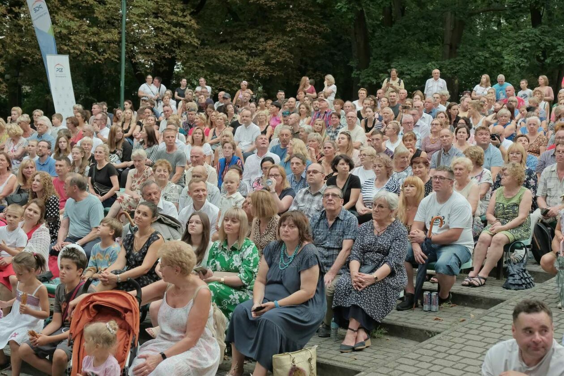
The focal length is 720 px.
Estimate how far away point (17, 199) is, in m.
9.852
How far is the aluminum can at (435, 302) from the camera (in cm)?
723.4
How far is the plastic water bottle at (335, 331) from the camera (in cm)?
681.2
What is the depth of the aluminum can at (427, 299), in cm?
727.3
